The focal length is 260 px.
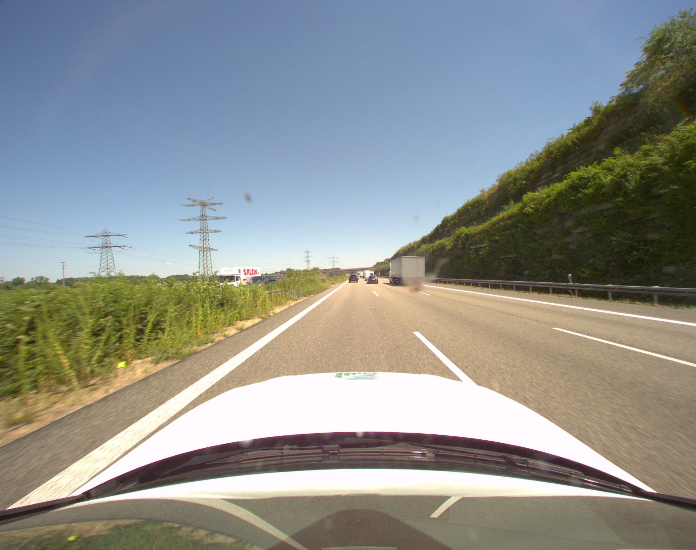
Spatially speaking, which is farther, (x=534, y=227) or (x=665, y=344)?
(x=534, y=227)

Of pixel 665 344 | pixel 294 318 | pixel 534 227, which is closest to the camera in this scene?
pixel 665 344

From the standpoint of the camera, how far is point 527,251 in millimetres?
23577

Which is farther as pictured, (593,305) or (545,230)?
(545,230)

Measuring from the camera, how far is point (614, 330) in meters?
6.62

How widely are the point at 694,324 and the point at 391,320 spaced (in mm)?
8324

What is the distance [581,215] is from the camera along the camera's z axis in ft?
60.5

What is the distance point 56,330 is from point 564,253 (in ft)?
86.0

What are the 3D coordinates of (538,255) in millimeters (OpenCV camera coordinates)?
(16062, -1548, 22572)

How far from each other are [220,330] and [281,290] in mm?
8025

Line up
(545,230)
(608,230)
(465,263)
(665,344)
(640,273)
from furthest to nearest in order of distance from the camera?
(465,263), (545,230), (608,230), (640,273), (665,344)

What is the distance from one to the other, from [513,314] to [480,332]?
3.50m

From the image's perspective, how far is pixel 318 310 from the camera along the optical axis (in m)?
11.4

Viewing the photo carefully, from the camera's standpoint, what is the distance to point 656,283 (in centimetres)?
1306

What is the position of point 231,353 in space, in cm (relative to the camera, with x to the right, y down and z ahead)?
(-243, 157, 519)

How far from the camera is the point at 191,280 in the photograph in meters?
8.75

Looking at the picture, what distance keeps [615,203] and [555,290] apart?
6495 mm

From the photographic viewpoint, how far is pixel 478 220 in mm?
45997

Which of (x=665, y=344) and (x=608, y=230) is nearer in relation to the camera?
(x=665, y=344)

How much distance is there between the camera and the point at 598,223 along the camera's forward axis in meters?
17.2

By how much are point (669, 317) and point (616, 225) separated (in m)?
11.2

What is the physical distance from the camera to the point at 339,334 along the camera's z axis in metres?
6.69

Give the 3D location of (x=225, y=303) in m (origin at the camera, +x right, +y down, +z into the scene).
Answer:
(-4.37, 1.02, 8.90)
